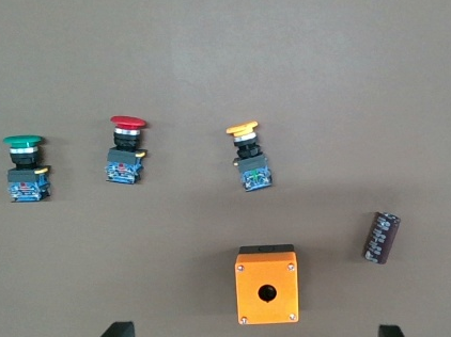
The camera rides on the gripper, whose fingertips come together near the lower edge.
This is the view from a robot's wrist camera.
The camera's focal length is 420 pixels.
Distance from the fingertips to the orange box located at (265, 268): 12.7 in.
